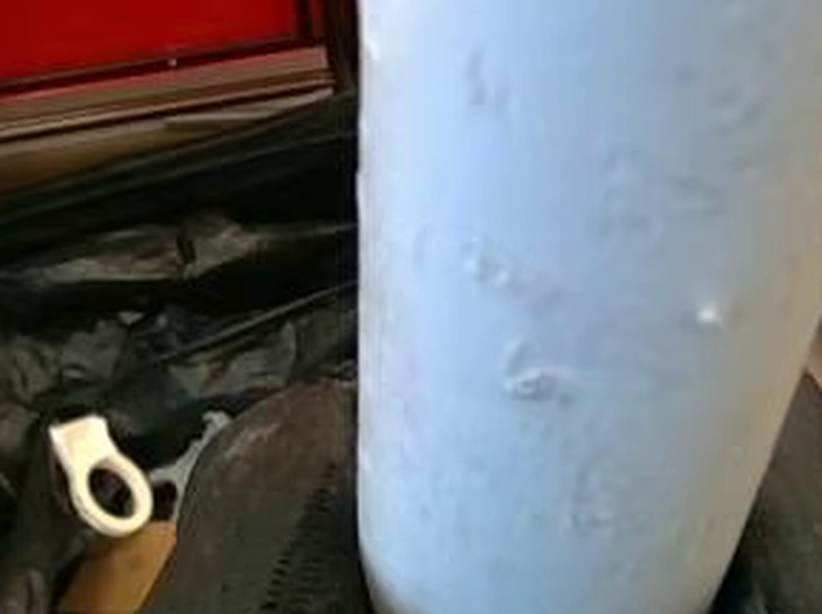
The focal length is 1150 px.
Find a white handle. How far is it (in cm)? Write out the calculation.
Position in the image: (83, 444)
Edges: (75, 422), (130, 531)
Span in pixels = √((130 − 75)² + (531 − 422)²) = 122 px
Actual span ≈ 8.7 cm
Distance from the camera = focal length × actual span / span in pixels = 1150 × 8.7 / 122 = 82.0 cm
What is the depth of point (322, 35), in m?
1.087
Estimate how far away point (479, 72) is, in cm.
6.8
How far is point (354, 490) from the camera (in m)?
0.069
